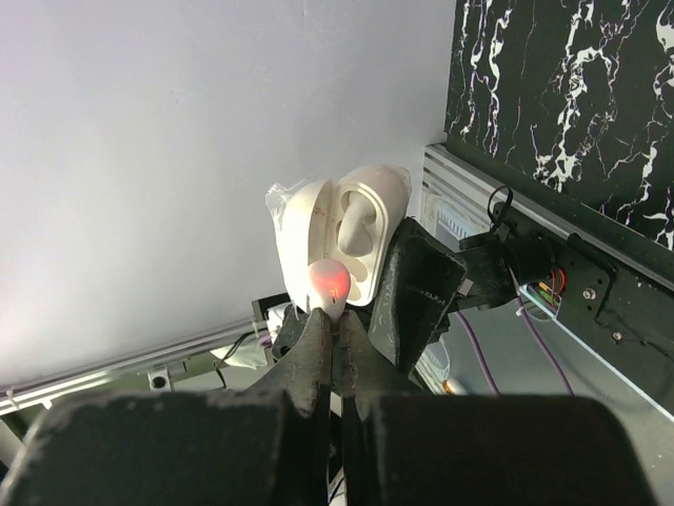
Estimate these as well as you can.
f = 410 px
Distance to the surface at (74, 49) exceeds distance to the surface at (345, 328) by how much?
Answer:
That's about 37.8 centimeters.
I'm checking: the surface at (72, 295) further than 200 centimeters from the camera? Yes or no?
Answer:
No
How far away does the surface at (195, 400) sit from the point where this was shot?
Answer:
The surface at (195, 400) sits about 3.3 centimeters away.
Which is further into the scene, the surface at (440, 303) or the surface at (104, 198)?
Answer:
The surface at (104, 198).
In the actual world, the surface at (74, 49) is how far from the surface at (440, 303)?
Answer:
55.3 centimeters
